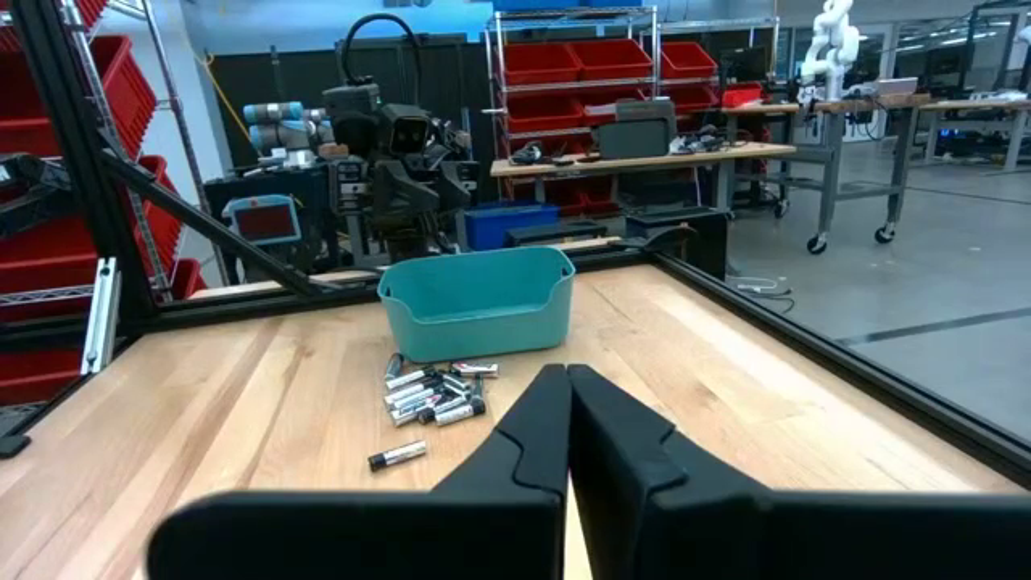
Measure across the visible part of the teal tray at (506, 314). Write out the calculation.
True size ≈ 18.4 cm
Edge pixels: (389, 314), (570, 294)
Size in pixels = √((570 − 389)² + (314 − 294)²) = 182 px
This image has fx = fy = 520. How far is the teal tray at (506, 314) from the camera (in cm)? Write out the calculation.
Depth = focal length × true size / size in pixels = 520 × 18.4 / 182 = 52.6 cm
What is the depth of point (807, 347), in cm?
49.6
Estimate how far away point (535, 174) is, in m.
3.176
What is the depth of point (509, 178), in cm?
327.0
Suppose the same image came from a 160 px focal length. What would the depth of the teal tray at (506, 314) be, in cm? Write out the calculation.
Depth = focal length × true size / size in pixels = 160 × 18.4 / 182 = 16.2 cm
